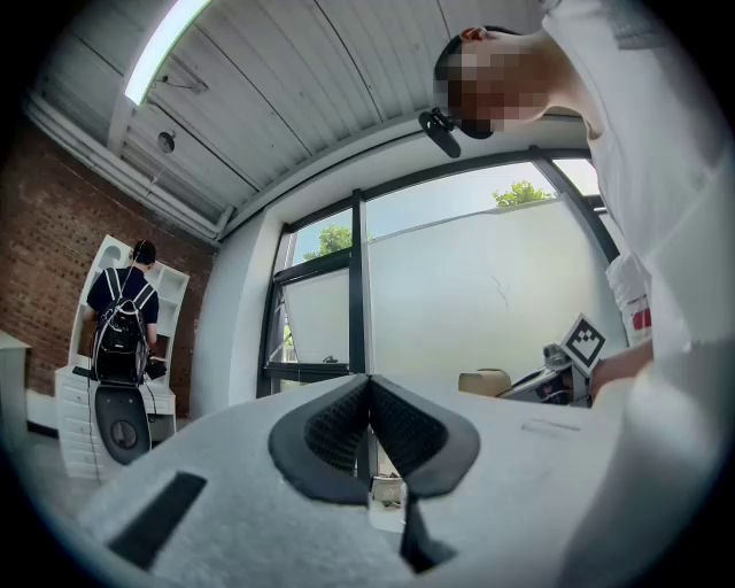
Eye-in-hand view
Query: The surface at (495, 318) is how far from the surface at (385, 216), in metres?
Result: 1.09 m
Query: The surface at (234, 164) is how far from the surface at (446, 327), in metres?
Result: 2.36 m
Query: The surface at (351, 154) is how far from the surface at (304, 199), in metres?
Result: 0.62 m
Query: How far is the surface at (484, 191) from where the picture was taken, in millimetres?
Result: 1062 mm
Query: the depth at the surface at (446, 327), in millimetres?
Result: 903 mm
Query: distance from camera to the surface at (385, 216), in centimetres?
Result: 136 cm
